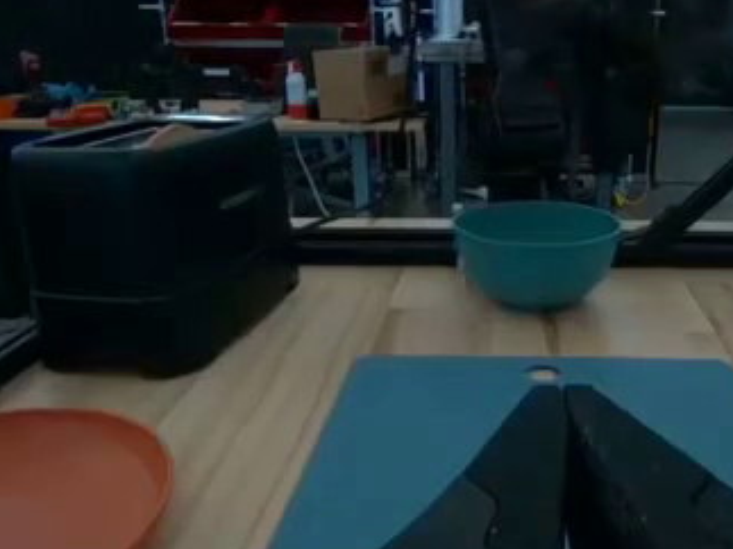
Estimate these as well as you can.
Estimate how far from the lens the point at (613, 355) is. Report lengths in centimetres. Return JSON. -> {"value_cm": 54.9}
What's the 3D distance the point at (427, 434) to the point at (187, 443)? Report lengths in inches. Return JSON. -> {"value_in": 5.8}
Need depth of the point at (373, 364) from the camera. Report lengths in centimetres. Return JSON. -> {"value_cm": 55.6}
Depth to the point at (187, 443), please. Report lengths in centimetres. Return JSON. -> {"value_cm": 47.8}
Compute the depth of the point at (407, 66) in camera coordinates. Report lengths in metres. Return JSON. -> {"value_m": 2.972}
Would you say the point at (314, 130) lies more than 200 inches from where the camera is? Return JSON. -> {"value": false}
